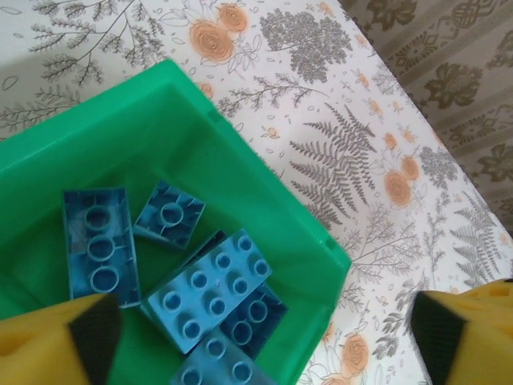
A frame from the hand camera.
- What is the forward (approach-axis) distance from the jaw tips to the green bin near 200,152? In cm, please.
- Roughly 8.8 centimeters.
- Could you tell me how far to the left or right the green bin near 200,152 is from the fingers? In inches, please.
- 1.3 inches to the left.
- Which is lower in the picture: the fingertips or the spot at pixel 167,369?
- The spot at pixel 167,369.
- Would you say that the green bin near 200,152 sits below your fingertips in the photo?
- No.
